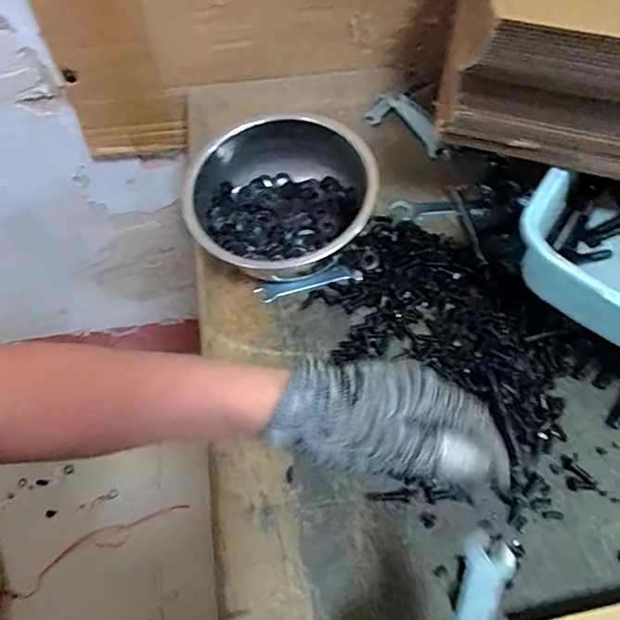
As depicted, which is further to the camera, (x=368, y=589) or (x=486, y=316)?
(x=486, y=316)

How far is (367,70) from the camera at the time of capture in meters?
0.69

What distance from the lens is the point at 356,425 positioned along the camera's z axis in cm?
28.0

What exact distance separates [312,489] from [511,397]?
7.01 inches

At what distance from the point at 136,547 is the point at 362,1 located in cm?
102.3

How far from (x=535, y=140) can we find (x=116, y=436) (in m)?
0.39

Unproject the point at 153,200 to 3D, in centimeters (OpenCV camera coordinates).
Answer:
(-24.6, -17.3, 82.6)

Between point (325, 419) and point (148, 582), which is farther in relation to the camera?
point (148, 582)

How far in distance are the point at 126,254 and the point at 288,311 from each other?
1.775 ft

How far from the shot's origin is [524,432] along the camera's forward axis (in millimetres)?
421

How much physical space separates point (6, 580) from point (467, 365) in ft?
3.41

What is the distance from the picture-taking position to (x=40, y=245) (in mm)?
868

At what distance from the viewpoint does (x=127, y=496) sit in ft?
3.61

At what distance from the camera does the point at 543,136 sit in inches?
16.96

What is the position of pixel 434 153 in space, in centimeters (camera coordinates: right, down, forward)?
(14.6, -18.3, 61.5)

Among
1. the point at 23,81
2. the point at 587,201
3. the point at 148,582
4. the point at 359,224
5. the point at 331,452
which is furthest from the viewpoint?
the point at 148,582

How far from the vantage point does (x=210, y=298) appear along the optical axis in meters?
0.48

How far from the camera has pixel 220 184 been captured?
0.54 meters

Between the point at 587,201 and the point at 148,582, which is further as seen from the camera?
the point at 148,582

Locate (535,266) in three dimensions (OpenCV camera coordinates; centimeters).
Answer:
(17.9, -3.4, 41.8)

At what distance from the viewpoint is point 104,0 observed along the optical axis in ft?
1.88

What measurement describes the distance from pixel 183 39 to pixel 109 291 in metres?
0.53

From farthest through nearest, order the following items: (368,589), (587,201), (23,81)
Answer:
(23,81) > (587,201) > (368,589)
